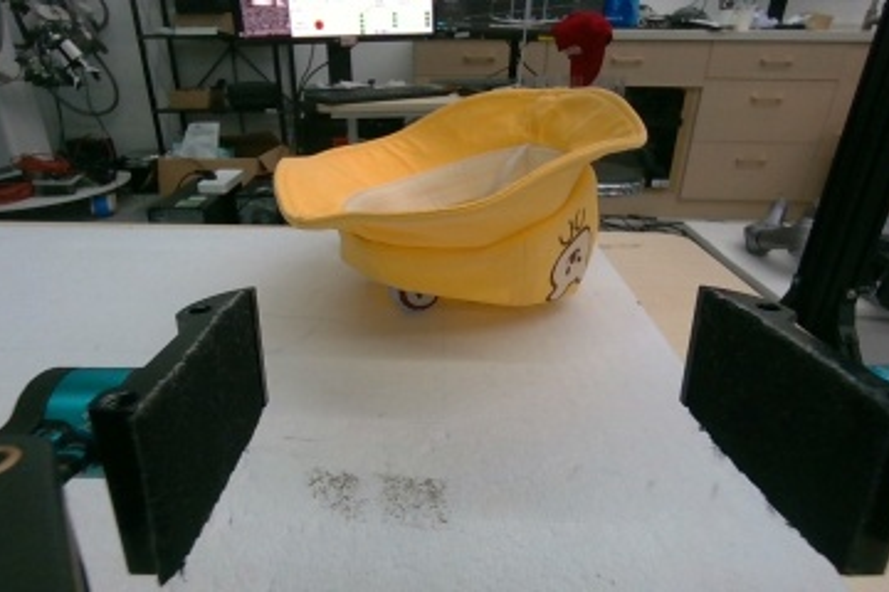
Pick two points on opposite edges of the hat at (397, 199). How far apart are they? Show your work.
Real span ≈ 16.7 cm
Opposite edges: (277, 202), (596, 195)
Span in the image = √((596 - 277)² + (202 - 195)²) = 319 px
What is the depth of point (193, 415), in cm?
7.5
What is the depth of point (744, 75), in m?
2.299
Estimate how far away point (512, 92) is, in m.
0.380
